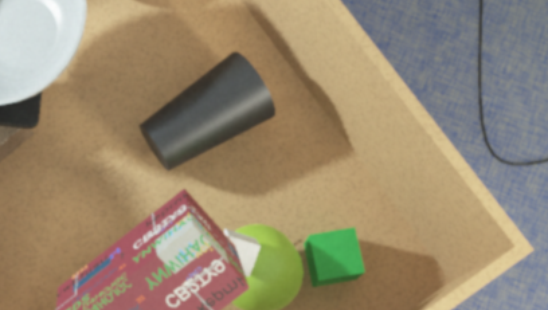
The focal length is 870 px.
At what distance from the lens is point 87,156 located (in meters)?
0.83

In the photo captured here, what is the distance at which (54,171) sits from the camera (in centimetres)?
81.8

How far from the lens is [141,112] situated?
33.22 inches

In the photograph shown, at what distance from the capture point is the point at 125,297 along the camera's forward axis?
0.61 meters

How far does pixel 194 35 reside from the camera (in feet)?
2.86

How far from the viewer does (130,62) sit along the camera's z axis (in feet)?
2.82

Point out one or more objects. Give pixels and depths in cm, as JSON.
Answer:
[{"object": "bowl", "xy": [3, 16], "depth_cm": 79.4}, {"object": "box", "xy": [148, 290], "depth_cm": 61.5}]

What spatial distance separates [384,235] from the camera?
2.720 ft
